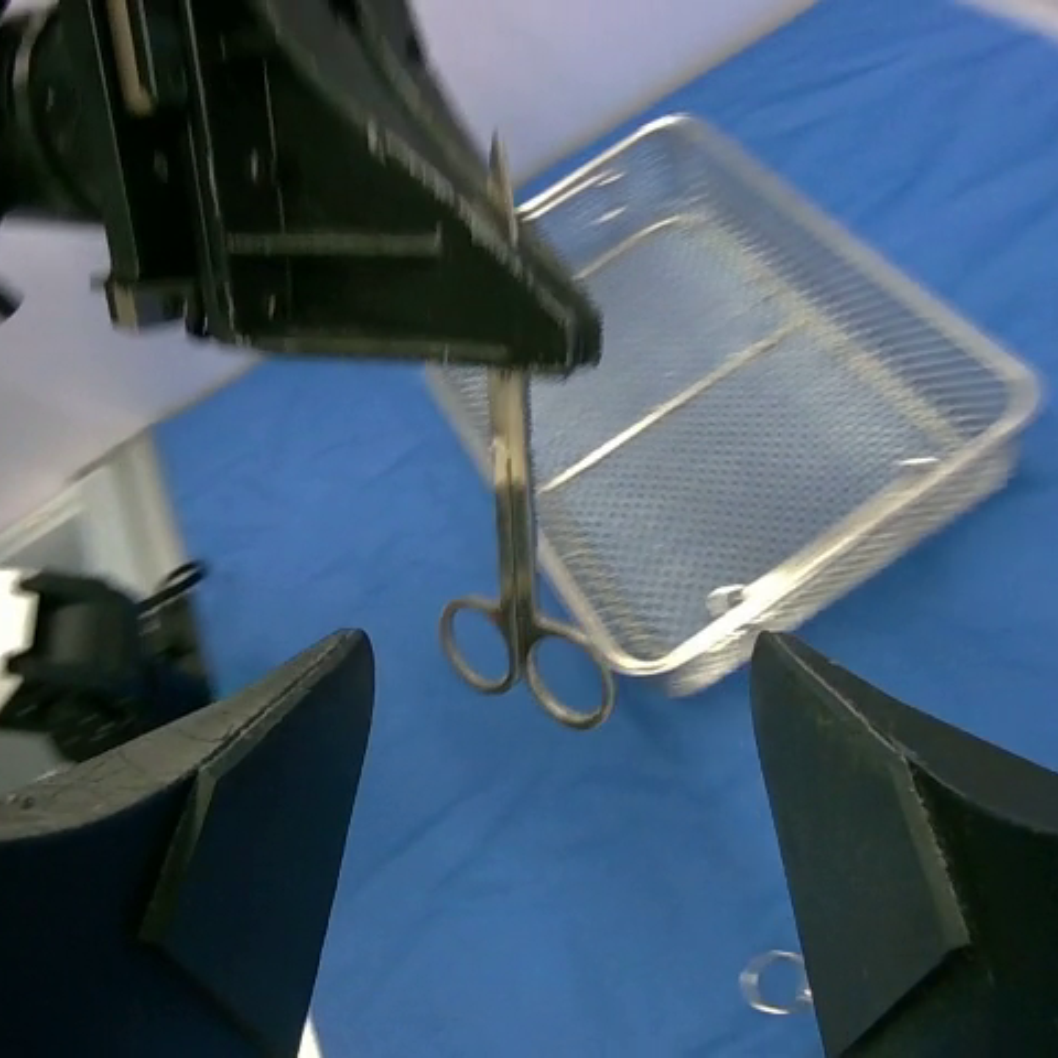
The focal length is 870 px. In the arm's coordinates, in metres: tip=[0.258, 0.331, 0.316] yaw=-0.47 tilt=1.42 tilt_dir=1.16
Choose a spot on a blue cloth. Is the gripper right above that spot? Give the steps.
Blue cloth: at (558, 893)
Spot straight below the gripper: (775, 893)
Offset right in the picture ~ -0.107 m
Offset up in the picture ~ 0.005 m
Picture right, in the arm's axes = (cos(yaw), sin(yaw)) = (cos(-0.47), sin(-0.47)) = (0.892, -0.453)
Picture up, in the arm's axes = (-sin(yaw), cos(yaw)) = (0.453, 0.892)
Move = offset right * picture right + offset up * picture up = -0.107 * (0.892, -0.453) + 0.005 * (0.453, 0.892) = (-0.093, 0.053) m
Goal = tip + move = (0.258, 0.331) + (-0.093, 0.053) = (0.165, 0.384) m
Distance to move = sqrt((-0.093)**2 + 0.053**2) = 0.107 m
Lined up (within 0.02 m)? 0.107 >= 0.02, so no
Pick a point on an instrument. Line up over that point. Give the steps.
Instrument: at (514, 616)
Spot straight below the gripper: (775, 893)
Offset right in the picture ~ -0.026 m
Offset up in the picture ~ 0.028 m
Picture right, in the arm's axes = (cos(yaw), sin(yaw)) = (cos(-0.47), sin(-0.47)) = (0.892, -0.453)
Picture up, in the arm's axes = (-sin(yaw), cos(yaw)) = (0.453, 0.892)
Move = offset right * picture right + offset up * picture up = -0.026 * (0.892, -0.453) + 0.028 * (0.453, 0.892) = (-0.011, 0.037) m
Goal = tip + move = (0.258, 0.331) + (-0.011, 0.037) = (0.247, 0.368) m
Distance to move = sqrt((-0.011)**2 + 0.037**2) = 0.039 m
Lined up before the move (within 0.02 m)? 0.039 >= 0.02, so no
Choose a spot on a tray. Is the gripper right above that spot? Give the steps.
Tray: at (783, 417)
Spot straight below the gripper: (775, 893)
Offset right in the picture ~ 0.037 m
Offset up in the picture ~ 0.269 m
Picture right, in the arm's axes = (cos(yaw), sin(yaw)) = (cos(-0.47), sin(-0.47)) = (0.892, -0.453)
Picture up, in the arm's axes = (-sin(yaw), cos(yaw)) = (0.453, 0.892)
Move = offset right * picture right + offset up * picture up = 0.037 * (0.892, -0.453) + 0.269 * (0.453, 0.892) = (0.155, 0.223) m
Goal = tip + move = (0.258, 0.331) + (0.155, 0.223) = (0.413, 0.554) m
Distance to move = sqrt(0.155**2 + 0.223**2) = 0.272 m
Lined up (within 0.02 m)? 0.272 >= 0.02, so no
